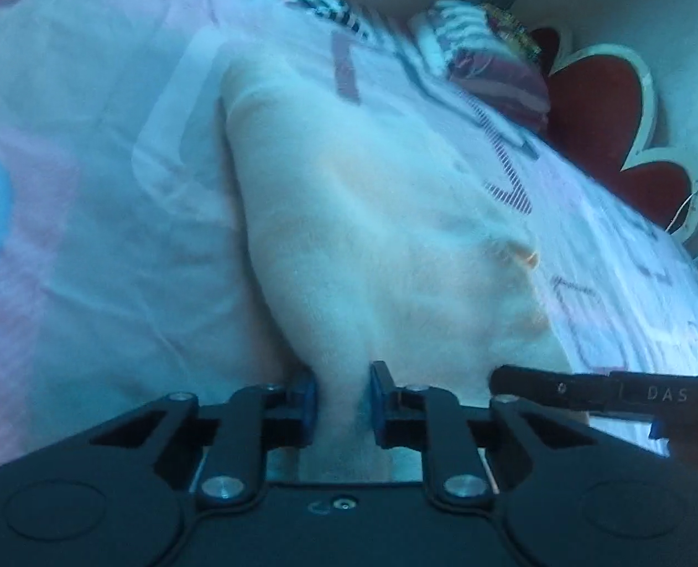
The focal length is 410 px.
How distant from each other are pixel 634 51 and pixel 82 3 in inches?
74.25

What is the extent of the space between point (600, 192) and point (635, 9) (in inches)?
57.74

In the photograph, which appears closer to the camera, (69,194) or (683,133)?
(69,194)

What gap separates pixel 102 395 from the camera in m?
0.150

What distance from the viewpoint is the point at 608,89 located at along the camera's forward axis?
1362 millimetres

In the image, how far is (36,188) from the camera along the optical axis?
177 millimetres

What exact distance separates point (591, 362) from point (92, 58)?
0.547 metres

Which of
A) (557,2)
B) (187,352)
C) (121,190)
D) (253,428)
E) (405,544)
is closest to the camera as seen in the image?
(405,544)

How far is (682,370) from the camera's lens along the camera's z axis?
0.531 metres

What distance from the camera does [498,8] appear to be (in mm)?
1664

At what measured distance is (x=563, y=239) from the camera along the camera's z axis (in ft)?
1.604

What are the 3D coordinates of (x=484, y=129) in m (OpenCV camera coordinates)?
(0.206, -0.231, 0.569)

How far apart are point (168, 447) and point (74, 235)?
0.525ft

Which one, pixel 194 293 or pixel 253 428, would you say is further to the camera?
pixel 194 293

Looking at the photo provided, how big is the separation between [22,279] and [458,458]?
198 mm

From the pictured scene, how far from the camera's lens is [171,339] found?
183 mm

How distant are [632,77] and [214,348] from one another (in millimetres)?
1846

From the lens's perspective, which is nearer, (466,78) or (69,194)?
(69,194)

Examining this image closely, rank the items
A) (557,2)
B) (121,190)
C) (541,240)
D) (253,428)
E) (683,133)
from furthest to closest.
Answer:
(557,2)
(683,133)
(541,240)
(121,190)
(253,428)

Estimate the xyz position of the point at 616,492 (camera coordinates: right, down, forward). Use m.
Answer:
(0.045, 0.036, 0.052)

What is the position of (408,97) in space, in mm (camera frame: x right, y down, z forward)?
(78, -240, 494)

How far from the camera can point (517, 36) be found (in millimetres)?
1417

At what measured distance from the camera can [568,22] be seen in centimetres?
161.4
